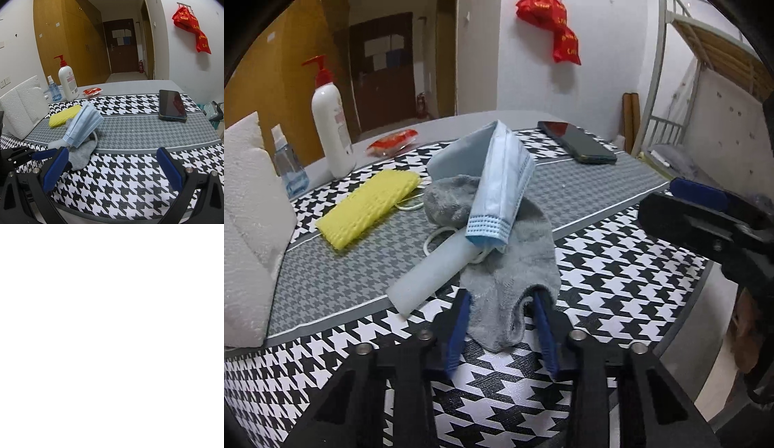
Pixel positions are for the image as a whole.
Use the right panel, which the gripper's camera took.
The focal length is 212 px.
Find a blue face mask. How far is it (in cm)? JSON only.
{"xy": [499, 193], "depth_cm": 12.2}
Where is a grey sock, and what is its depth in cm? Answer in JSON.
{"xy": [516, 262], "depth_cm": 13.8}
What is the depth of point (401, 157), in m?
0.267
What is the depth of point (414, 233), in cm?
16.8
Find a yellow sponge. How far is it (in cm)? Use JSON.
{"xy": [368, 206], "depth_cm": 16.8}
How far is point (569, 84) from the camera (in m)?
1.179
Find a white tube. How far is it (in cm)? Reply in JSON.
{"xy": [430, 276], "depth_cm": 12.7}
